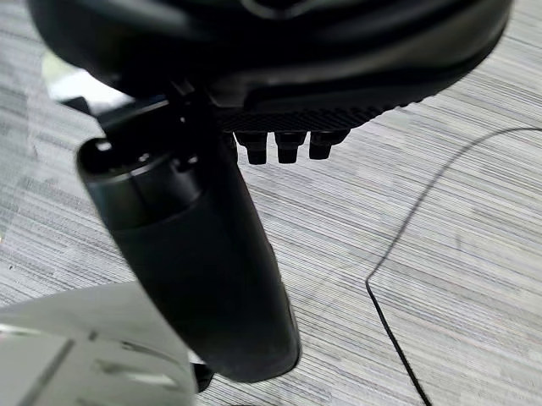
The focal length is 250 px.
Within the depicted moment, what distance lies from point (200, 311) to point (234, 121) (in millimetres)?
49

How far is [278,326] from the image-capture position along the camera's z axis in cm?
8.0

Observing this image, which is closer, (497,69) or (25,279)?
(25,279)

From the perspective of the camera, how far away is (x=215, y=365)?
0.296 feet

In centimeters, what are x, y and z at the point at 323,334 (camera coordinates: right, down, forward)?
(12.1, 28.6, 58.6)

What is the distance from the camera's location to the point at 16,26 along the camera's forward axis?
785 millimetres

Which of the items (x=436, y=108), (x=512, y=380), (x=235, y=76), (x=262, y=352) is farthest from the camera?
(x=436, y=108)

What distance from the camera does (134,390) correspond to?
5.58 inches

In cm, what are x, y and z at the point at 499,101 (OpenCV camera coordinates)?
(63.2, -29.9, 70.2)

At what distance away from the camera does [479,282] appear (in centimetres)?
60.0

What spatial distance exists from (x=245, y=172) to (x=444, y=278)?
0.552 meters

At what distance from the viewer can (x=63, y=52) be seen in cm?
4.2

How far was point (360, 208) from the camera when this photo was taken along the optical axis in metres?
0.646

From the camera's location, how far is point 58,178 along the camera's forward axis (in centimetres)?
66.9

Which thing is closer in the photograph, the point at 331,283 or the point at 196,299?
the point at 196,299

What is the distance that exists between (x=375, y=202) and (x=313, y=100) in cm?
64.6

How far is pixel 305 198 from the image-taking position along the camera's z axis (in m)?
0.653

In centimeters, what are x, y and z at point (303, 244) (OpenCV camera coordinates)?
(8.1, 8.3, 62.8)

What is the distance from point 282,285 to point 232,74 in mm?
60

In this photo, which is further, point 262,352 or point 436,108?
point 436,108

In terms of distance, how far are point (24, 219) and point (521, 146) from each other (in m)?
1.309

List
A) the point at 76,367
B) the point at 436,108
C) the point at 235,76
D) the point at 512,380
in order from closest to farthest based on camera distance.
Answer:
the point at 235,76 < the point at 76,367 < the point at 512,380 < the point at 436,108

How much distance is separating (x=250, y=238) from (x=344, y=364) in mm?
637
